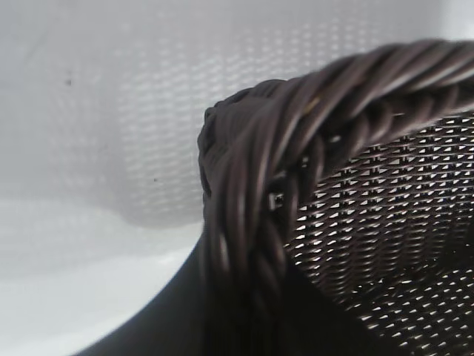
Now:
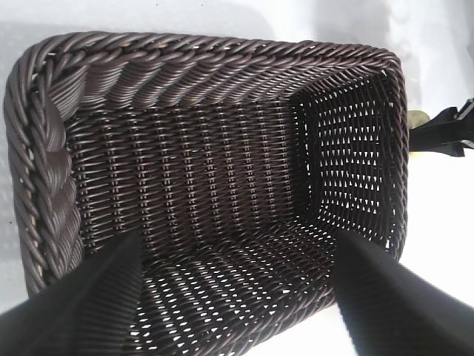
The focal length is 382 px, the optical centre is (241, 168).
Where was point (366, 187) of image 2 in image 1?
out of view
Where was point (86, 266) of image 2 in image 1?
on the gripper
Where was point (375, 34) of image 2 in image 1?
out of view
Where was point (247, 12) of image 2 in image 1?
out of view
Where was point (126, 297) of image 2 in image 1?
on the gripper
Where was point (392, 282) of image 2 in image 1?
on the gripper
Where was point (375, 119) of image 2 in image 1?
out of view
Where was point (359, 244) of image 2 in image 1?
on the gripper
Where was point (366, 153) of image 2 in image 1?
out of view
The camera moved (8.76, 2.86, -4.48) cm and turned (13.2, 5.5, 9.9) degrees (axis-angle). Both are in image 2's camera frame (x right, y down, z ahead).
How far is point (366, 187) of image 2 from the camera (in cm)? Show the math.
In image 1: out of view, so can't triangulate
Estimated depth ~ 32.9 cm
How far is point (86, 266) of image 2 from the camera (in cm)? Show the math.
In image 1: it moves with the camera, so can't triangulate
Estimated depth ~ 9.2 cm
